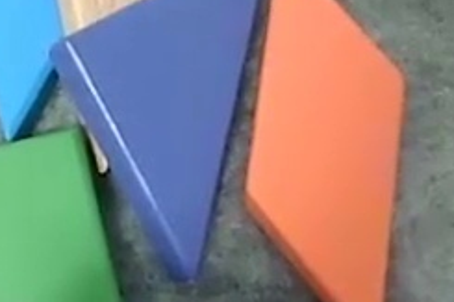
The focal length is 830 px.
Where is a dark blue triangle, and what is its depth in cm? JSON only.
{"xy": [149, 75], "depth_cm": 14.3}
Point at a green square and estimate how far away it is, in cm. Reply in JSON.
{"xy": [4, 219], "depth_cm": 14.2}
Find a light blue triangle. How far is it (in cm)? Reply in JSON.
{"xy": [8, 0], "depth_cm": 15.8}
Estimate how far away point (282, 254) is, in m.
0.151
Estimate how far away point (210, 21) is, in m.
0.148
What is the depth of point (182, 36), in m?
0.146
